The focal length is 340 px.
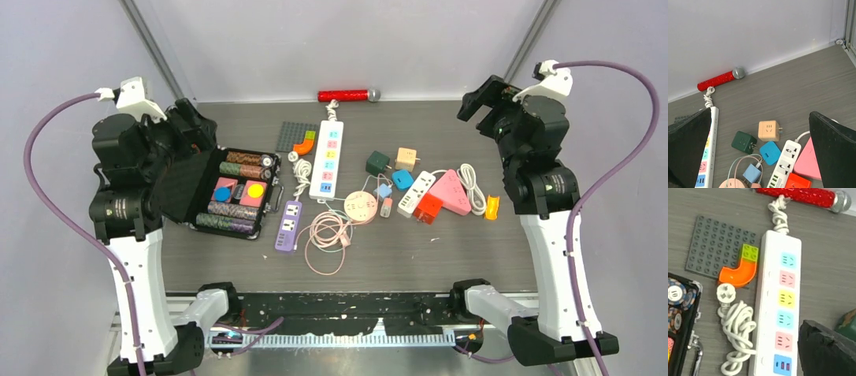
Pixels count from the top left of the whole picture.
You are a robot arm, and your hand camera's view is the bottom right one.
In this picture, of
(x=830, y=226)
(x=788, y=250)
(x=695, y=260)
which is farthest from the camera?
(x=830, y=226)

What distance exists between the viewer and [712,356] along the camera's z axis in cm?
58.1

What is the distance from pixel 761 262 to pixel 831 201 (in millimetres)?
256

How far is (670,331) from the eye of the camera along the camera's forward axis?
0.534 meters

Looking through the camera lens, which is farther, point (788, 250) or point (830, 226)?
point (830, 226)

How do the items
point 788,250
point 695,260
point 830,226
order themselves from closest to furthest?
point 695,260
point 788,250
point 830,226

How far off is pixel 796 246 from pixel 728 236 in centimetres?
14.0

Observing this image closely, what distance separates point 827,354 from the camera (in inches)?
4.57

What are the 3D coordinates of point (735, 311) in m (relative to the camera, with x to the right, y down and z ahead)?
(-0.047, 0.050, 0.583)

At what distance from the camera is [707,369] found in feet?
1.859

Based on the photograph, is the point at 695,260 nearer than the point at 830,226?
Yes

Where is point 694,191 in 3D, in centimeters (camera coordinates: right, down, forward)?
(-14.3, -19.0, 70.8)

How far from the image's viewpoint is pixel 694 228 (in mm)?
660

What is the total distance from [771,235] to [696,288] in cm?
21.0

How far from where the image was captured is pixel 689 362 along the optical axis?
0.557m

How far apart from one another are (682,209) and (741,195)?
145 mm

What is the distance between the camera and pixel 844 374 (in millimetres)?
104

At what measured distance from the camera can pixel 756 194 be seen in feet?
2.548

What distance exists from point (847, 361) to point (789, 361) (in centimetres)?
51.8

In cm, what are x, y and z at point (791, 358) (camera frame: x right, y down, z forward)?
(4.7, 13.3, 61.0)

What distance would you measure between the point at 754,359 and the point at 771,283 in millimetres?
150

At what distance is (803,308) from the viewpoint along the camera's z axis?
70.0cm
